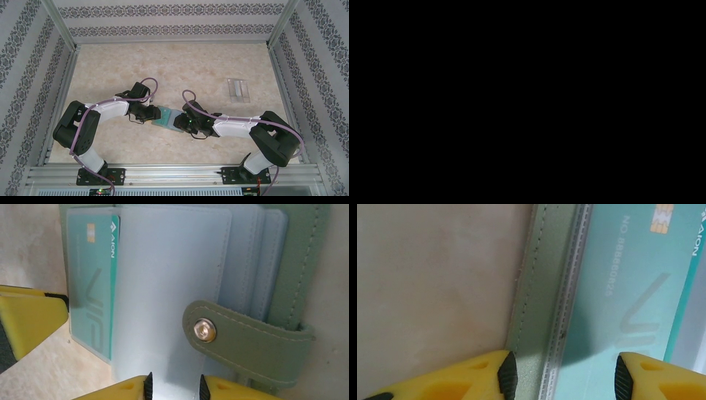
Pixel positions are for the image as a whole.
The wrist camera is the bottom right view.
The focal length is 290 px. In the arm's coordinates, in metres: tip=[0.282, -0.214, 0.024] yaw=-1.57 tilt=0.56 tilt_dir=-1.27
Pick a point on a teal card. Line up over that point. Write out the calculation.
Teal card: at (640, 301)
Going straight down, the gripper lands at: (558, 357)
Gap right in the picture ≈ 0.032 m
Gap up in the picture ≈ 0.015 m
Picture right, in the arm's axes = (cos(yaw), sin(yaw)) = (cos(-1.57), sin(-1.57)) = (0.001, -1.000)
Picture up, in the arm's axes = (-sin(yaw), cos(yaw)) = (1.000, 0.001)
Move = gap right × picture right + gap up × picture up = 0.032 × (0.001, -1.000) + 0.015 × (1.000, 0.001) = (0.015, -0.032) m
Goal = tip + move = (0.282, -0.214) + (0.015, -0.032) = (0.297, -0.246) m
Distance to move = √(0.015² + (-0.032)²) = 0.035 m
Already lined up (within 0.02 m)? 0.035 ≥ 0.02, so no
